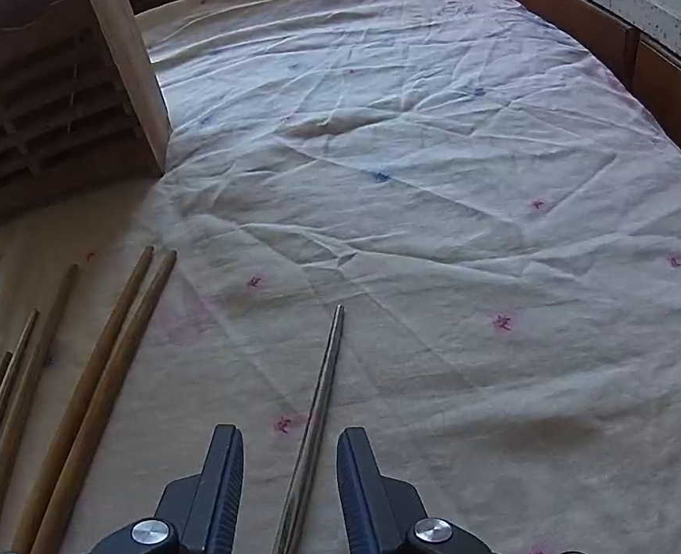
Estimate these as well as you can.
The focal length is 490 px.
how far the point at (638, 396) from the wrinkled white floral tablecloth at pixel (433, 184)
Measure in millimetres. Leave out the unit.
126
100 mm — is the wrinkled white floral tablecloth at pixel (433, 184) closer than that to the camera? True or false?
false
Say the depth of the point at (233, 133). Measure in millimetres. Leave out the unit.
272
